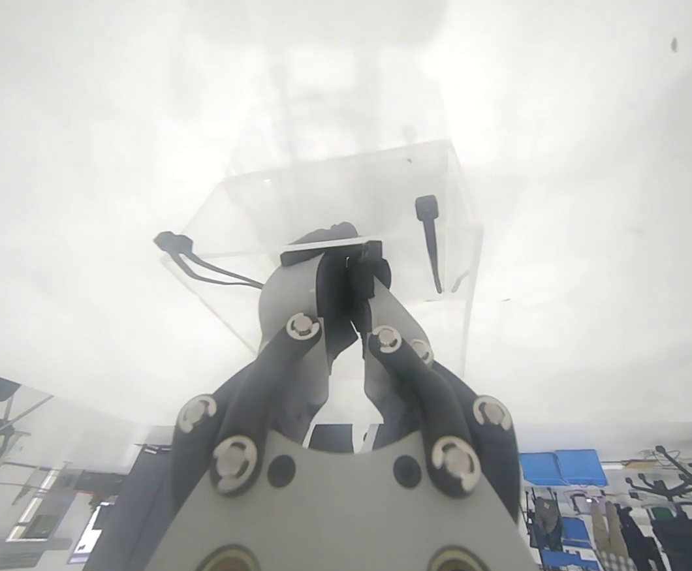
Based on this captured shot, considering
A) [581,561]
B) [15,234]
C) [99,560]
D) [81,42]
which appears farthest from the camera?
[581,561]

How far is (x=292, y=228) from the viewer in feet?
0.430

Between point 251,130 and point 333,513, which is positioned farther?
point 251,130

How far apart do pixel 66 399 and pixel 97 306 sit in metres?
0.316

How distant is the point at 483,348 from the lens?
0.196 metres

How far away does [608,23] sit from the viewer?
0.220 ft

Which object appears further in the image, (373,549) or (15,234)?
(15,234)

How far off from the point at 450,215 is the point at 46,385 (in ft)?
1.625

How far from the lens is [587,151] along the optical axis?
92 millimetres

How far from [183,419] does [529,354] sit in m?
0.204

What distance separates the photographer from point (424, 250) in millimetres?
134

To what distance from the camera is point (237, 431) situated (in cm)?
6.9

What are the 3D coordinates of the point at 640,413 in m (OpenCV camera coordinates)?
(0.252, 0.108, 0.255)

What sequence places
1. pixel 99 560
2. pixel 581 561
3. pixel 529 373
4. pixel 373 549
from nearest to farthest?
pixel 373 549
pixel 529 373
pixel 99 560
pixel 581 561

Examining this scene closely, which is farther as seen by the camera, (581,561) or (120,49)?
(581,561)

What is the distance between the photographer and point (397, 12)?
7.0 cm

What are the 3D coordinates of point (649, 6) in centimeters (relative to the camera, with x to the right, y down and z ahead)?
(7.3, -6.7, 6.4)

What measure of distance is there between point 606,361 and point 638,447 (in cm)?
379.3

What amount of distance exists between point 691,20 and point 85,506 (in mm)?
6407

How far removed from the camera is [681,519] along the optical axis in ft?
9.737

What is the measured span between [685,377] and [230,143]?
1.019 ft

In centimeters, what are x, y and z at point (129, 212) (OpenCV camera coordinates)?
(-10.1, -3.5, 13.5)

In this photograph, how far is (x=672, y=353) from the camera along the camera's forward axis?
0.587ft
